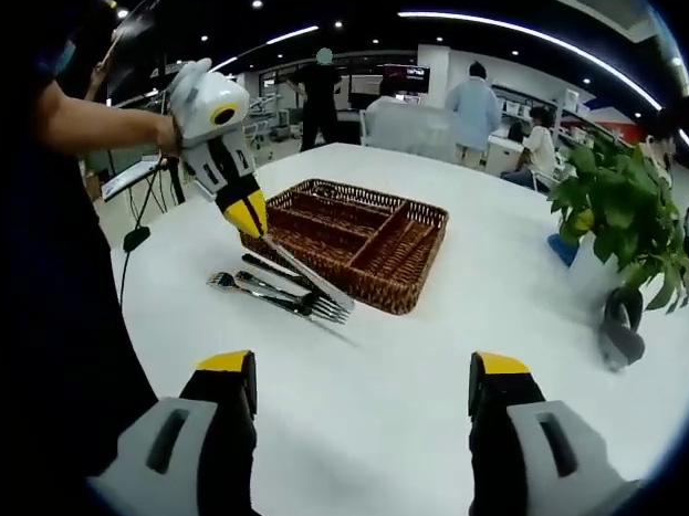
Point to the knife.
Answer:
[309, 277]

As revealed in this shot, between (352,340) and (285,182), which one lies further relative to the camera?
(285,182)

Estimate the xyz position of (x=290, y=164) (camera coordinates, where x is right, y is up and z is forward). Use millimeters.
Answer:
(-222, 375, 868)

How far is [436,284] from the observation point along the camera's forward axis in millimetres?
351

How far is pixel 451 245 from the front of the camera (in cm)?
43.2

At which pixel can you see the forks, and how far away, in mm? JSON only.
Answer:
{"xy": [281, 303], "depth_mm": 324}

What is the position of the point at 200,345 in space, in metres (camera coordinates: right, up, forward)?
(-0.200, -0.121, 0.263)

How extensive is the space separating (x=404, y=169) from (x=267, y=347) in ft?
2.511

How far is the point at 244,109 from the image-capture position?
0.604ft

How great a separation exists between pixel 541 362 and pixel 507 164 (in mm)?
2467

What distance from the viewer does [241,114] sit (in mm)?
187

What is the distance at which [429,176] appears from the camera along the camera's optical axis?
0.759 metres

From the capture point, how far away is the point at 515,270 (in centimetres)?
36.8

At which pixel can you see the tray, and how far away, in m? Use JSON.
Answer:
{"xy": [353, 242], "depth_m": 0.390}

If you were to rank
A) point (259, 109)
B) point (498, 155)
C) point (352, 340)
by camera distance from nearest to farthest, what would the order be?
1. point (352, 340)
2. point (498, 155)
3. point (259, 109)

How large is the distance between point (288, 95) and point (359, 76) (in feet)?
6.088

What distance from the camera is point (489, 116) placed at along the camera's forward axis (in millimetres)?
1515

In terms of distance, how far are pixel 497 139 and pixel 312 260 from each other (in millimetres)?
3037

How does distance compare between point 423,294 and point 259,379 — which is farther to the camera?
point 423,294

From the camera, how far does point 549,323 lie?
26.3 cm
